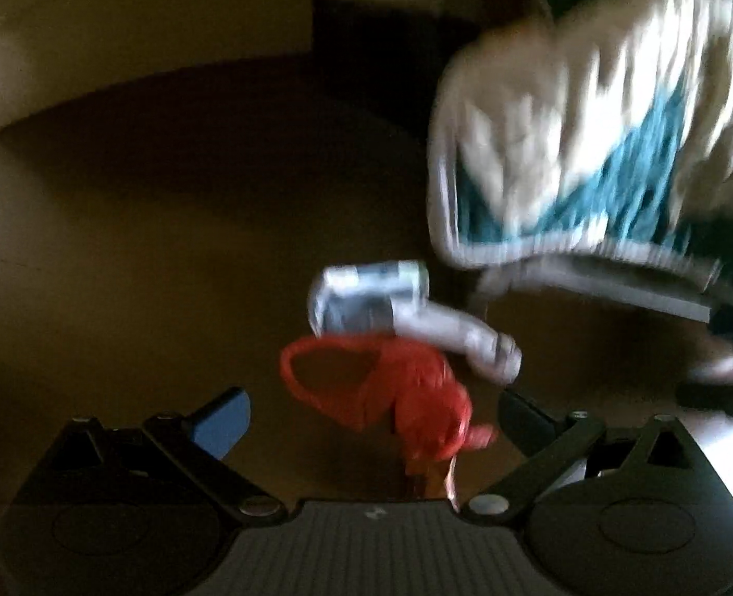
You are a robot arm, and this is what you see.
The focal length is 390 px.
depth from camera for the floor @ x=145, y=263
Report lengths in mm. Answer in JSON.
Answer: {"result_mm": 405}
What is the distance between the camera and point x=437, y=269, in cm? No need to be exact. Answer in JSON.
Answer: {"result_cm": 42}
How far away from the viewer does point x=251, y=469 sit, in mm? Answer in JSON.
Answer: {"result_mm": 344}
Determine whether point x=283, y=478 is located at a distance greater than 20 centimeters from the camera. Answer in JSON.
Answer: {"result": true}
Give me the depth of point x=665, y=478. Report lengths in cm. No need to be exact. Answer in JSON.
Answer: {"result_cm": 5}
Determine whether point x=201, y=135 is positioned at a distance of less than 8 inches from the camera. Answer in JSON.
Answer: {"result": false}
